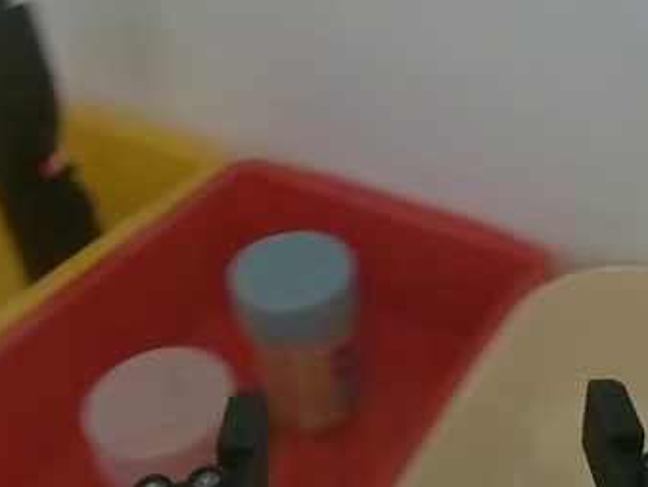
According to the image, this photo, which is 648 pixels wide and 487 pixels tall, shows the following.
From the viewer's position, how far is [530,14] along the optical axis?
0.954 ft

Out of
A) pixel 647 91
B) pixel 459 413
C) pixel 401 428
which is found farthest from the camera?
pixel 401 428

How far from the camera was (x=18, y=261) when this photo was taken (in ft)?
1.418

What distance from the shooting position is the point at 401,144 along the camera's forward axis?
0.365m

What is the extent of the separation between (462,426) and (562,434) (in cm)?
9.2

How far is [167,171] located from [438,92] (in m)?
0.169

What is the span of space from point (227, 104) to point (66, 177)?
0.093 metres

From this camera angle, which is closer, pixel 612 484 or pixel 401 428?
pixel 612 484

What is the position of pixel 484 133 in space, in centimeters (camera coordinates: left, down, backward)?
(-7.2, -4.9, -33.3)

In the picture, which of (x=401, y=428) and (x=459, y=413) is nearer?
(x=459, y=413)

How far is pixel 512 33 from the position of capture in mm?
300

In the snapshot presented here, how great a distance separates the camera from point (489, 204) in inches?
13.88

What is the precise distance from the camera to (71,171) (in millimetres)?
421

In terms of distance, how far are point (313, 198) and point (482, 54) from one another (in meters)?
0.116

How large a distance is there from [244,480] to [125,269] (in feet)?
0.709

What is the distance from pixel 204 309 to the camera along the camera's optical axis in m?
0.406

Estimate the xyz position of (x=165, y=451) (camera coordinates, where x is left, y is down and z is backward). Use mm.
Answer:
(50, 67, -248)

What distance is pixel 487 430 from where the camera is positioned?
0.940 feet

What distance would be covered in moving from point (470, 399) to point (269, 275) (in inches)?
3.82

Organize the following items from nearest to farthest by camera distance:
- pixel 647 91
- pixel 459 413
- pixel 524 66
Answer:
pixel 459 413, pixel 647 91, pixel 524 66

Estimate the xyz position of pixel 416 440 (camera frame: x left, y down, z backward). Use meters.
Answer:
(-0.031, 0.066, -0.252)

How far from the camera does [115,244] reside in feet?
1.174

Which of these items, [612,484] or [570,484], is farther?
[570,484]
